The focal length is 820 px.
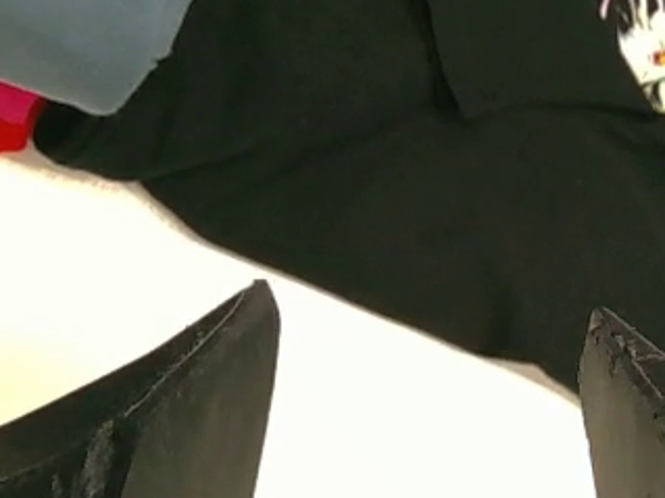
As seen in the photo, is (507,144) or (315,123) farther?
(507,144)

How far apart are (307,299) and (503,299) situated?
0.087m

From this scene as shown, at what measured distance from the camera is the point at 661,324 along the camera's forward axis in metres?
0.386

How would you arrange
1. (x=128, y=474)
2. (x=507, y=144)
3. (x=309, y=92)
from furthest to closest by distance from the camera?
(x=507, y=144), (x=309, y=92), (x=128, y=474)

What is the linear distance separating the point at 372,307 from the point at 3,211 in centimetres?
13.2

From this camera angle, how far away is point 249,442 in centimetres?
14.2

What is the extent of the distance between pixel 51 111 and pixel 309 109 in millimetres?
88

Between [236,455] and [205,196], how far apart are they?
0.163 m

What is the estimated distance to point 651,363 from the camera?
107 mm

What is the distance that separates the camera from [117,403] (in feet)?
0.336

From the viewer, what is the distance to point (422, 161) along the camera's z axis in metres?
0.326

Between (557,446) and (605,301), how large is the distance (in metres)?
0.071

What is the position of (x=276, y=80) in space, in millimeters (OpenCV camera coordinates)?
(-19, -60, 295)

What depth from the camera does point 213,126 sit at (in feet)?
0.930

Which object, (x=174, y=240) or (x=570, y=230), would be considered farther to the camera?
(x=570, y=230)

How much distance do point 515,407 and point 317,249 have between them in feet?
0.404

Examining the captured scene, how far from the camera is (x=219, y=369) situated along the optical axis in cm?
12.5

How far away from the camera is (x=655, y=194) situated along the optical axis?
0.395 meters

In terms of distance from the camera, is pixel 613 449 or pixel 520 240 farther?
pixel 520 240

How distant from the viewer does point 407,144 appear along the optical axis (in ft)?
1.059

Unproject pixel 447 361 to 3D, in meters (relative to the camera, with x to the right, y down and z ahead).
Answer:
(0.049, 0.047, 0.342)

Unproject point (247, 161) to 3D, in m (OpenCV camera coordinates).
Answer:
(-0.029, -0.031, 0.291)

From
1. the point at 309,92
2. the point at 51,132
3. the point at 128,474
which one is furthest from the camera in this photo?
the point at 309,92
